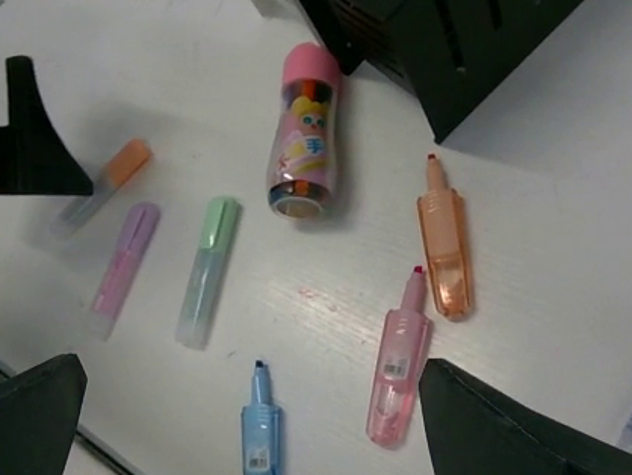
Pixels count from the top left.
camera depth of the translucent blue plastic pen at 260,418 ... 39.3 cm
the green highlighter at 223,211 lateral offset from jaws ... left: 3.3 cm
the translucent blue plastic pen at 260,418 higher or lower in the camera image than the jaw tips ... lower
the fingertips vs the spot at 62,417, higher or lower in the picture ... higher
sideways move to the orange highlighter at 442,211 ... right: 11.2 cm
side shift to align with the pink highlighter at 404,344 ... right: 8.6 cm
